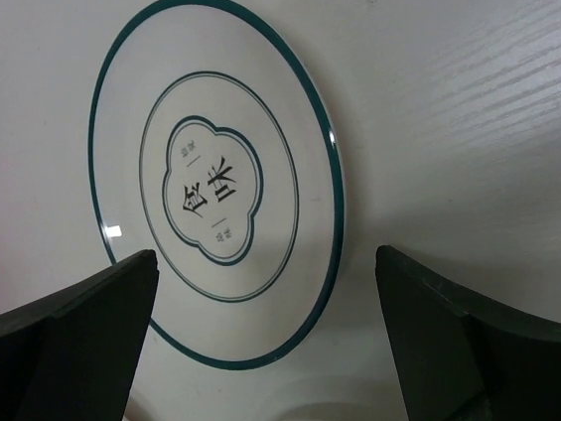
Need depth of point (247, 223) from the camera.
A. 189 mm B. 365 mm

A

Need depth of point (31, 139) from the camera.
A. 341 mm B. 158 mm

A

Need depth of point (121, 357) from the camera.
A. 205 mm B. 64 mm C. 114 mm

C

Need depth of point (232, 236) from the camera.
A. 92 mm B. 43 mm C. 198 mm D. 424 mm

C

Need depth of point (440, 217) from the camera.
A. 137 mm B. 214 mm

A

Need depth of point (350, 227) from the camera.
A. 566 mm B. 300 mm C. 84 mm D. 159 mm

D

